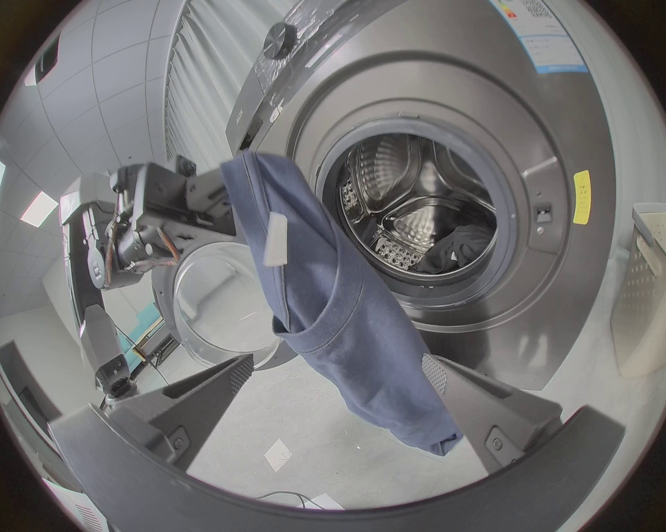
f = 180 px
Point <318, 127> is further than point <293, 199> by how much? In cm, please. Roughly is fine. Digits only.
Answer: 11
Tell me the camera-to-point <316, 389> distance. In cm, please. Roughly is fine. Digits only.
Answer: 60
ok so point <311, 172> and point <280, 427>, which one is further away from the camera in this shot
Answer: point <280, 427>
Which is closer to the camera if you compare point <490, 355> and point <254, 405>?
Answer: point <490, 355>
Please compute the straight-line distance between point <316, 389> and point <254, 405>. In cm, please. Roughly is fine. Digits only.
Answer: 33
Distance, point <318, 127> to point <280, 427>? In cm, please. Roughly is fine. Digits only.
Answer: 86
